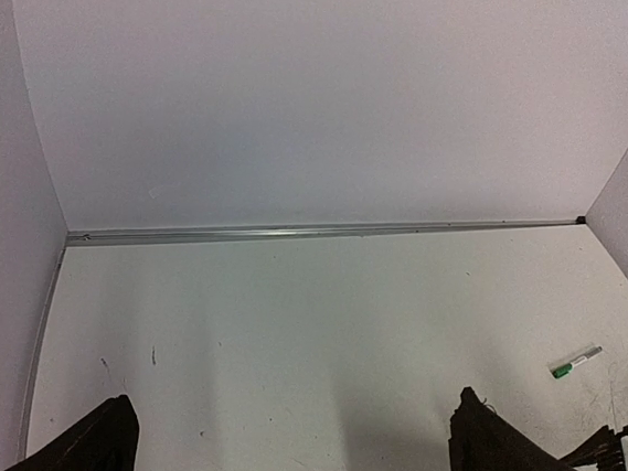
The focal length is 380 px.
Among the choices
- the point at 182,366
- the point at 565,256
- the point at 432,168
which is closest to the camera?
the point at 182,366

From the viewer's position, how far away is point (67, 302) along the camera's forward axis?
17.04 inches

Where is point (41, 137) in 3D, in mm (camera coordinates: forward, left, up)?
(416, 379, 137)

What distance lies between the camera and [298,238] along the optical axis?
59.9 cm

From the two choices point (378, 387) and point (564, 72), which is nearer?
point (378, 387)

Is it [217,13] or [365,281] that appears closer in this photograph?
[217,13]

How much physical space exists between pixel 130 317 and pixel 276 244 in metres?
0.243

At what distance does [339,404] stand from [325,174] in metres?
0.329

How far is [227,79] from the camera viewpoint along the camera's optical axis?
1.411 ft

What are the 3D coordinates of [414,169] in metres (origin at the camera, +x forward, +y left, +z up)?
(0.590, -0.163, 0.107)

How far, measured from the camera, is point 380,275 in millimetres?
563

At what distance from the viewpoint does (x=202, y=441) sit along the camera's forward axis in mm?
347

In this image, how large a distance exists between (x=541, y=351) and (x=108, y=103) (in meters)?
0.714

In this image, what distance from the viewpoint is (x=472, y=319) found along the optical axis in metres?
0.524

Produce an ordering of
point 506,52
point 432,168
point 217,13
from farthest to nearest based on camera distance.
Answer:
1. point 432,168
2. point 506,52
3. point 217,13

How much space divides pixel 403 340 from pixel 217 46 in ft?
1.444

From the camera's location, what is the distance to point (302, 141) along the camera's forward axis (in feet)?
1.694

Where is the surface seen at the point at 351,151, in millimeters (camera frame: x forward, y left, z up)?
(545, -56, 124)

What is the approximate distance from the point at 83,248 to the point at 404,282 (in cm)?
49.6

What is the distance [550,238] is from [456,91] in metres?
0.426

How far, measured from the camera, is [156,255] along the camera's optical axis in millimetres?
522

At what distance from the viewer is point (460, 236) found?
2.158 ft

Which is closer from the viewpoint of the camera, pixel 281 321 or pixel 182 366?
pixel 182 366
